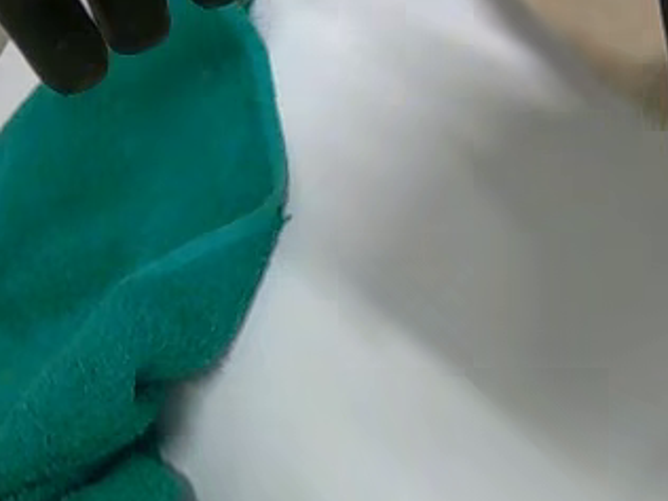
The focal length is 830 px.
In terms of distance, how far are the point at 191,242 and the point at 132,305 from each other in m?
0.05

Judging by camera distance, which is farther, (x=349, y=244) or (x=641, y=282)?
(x=349, y=244)

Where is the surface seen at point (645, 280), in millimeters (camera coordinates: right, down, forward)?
(83, 8, 219)

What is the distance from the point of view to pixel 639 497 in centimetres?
20.2

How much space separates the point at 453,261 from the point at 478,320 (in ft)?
0.07

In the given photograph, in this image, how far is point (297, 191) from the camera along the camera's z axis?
0.31 meters

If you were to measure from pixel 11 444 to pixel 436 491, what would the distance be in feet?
0.45

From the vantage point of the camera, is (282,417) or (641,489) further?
(282,417)

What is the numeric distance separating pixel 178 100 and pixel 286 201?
0.293 feet

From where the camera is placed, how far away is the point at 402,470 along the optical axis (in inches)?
9.85

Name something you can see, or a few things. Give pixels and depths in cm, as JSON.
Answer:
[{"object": "towel", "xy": [66, 392], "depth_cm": 27.4}]

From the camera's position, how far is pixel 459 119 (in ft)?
0.92

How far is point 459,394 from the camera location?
0.25m

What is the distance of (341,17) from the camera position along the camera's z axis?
0.33 m

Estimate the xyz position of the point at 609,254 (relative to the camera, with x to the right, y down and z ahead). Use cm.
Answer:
(7.6, 0.1, 22.9)

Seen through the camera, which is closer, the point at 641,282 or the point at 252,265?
the point at 641,282

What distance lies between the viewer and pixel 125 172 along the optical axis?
1.225 ft

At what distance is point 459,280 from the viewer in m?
0.26
